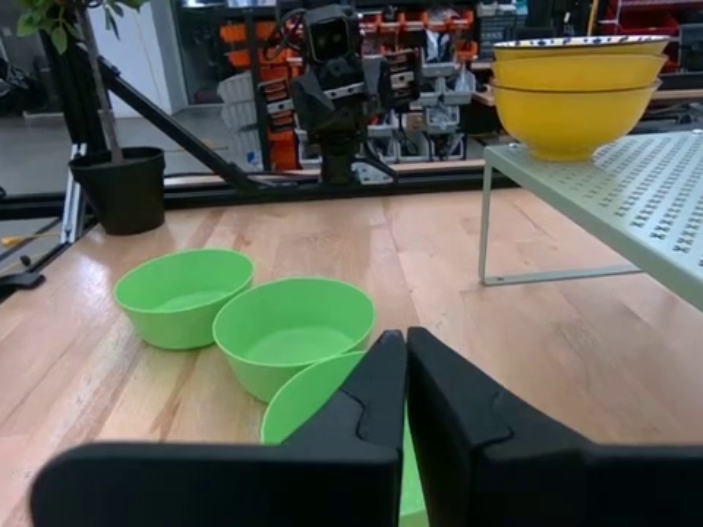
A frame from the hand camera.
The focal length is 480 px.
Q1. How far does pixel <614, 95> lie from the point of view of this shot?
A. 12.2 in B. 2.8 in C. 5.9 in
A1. A

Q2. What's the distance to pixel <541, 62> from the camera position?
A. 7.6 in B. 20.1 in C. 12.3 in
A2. C

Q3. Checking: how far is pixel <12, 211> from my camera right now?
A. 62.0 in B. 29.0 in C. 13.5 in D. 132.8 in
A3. B

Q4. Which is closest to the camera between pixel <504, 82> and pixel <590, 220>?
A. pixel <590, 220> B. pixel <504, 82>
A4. A

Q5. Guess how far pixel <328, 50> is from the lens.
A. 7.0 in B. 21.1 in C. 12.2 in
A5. B

